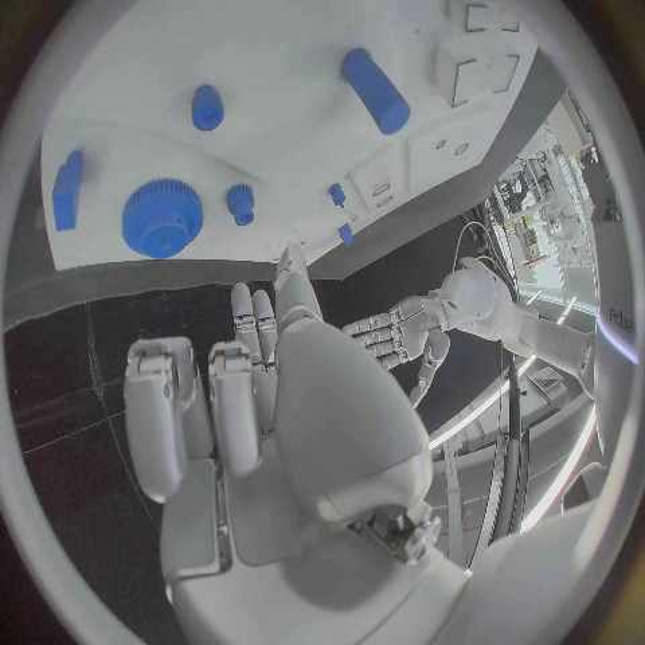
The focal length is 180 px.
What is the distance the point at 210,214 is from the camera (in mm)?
110

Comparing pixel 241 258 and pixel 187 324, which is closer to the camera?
pixel 241 258

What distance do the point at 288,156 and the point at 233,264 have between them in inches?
5.55

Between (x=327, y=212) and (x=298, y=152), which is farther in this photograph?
(x=327, y=212)

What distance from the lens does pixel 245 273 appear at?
0.826ft

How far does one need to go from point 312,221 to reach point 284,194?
0.068 meters

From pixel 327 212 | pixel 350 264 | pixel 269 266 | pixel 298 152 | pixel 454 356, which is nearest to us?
pixel 298 152

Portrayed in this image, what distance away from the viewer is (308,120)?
2.94 inches

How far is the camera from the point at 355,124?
0.087 metres

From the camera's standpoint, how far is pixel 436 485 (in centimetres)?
208.4

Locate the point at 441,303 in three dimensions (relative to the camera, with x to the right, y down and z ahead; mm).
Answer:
(214, -27, 268)

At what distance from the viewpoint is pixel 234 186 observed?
0.323ft

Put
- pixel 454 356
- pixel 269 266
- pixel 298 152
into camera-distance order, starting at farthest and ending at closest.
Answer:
pixel 454 356, pixel 269 266, pixel 298 152

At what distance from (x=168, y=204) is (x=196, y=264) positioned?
107mm

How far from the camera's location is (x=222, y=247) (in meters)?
0.161

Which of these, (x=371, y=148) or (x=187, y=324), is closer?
(x=371, y=148)

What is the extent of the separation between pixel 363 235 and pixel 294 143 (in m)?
0.270

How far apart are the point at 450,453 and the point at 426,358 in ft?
10.260

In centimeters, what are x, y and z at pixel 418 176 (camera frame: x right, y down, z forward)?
(12.2, -14.0, 17.1)

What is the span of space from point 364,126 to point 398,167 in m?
0.077

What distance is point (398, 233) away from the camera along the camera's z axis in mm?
422

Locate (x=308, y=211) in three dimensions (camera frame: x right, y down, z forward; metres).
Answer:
(-0.008, -0.091, 0.172)

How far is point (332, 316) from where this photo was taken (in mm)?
1050
